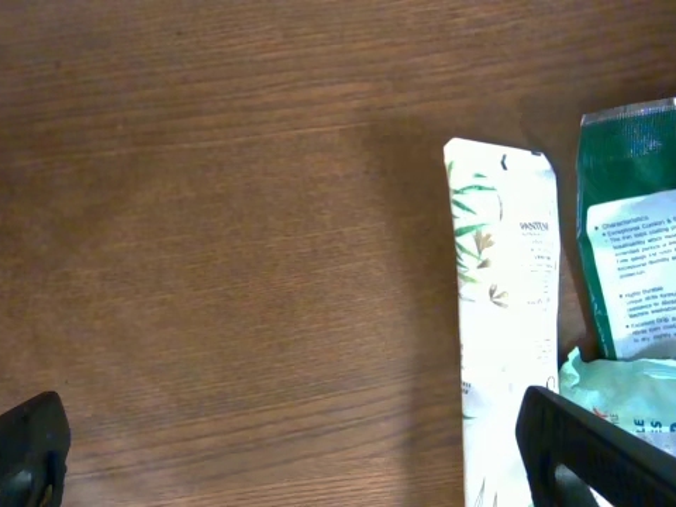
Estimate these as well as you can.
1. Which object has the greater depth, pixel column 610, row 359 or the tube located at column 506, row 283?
Pixel column 610, row 359 is the more distant one.
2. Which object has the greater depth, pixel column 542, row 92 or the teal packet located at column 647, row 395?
Pixel column 542, row 92 is the more distant one.
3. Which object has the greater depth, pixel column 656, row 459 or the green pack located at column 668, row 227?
The green pack located at column 668, row 227 is the more distant one.
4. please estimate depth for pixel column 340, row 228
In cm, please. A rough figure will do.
About 24 centimeters from the camera.
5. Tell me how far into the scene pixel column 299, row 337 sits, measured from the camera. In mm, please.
Roughly 235 millimeters.
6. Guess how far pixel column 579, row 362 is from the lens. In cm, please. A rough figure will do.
It's roughly 24 centimeters from the lens.
